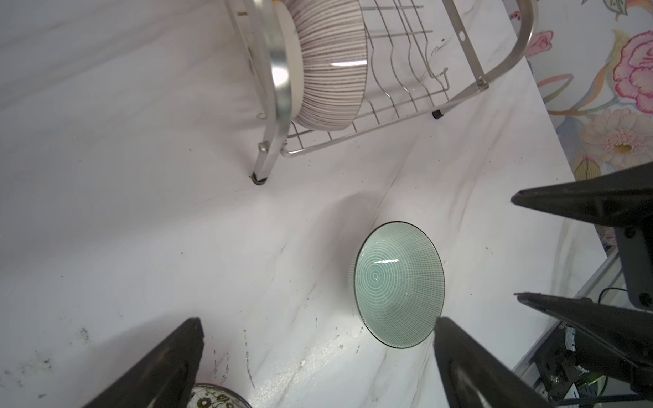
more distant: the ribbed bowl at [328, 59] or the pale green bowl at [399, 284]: the pale green bowl
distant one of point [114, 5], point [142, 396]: point [114, 5]
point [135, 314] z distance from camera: 201 millimeters
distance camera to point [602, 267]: 531 millimeters
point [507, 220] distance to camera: 427 millimeters
